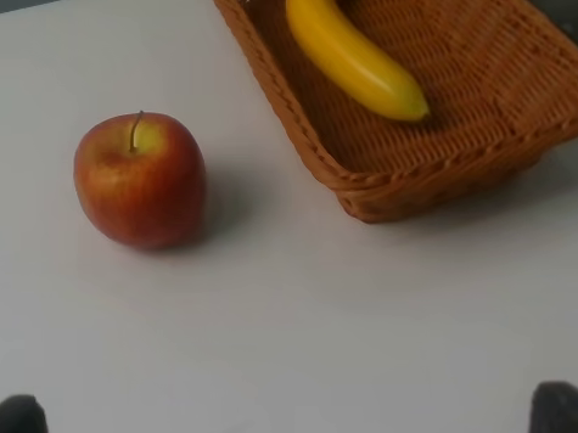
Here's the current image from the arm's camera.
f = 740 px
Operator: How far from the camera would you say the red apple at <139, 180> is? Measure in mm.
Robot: Approximately 422 millimetres.
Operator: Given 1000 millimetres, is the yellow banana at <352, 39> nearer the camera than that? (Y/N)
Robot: Y
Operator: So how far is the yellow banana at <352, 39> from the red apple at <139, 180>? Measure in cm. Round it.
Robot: approx 20 centimetres
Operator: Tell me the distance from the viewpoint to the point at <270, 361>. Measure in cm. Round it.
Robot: The camera is 42 centimetres from the point at <270, 361>.
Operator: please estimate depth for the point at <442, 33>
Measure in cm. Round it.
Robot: Close to 59 centimetres.
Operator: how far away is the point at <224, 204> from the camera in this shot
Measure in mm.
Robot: The camera is 498 millimetres from the point at <224, 204>.
